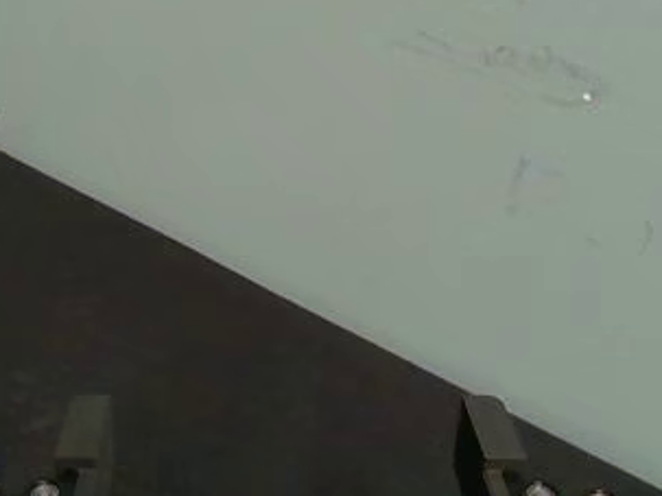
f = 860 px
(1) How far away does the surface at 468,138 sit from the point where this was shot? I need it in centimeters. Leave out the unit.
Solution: 39.7
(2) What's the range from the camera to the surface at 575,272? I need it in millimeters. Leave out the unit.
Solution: 414
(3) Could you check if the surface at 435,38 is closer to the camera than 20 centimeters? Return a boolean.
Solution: false
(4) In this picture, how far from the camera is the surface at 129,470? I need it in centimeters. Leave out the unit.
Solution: 31.2
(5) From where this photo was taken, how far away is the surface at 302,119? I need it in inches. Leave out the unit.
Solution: 16.2
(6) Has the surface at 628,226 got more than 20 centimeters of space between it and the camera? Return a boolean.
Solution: true
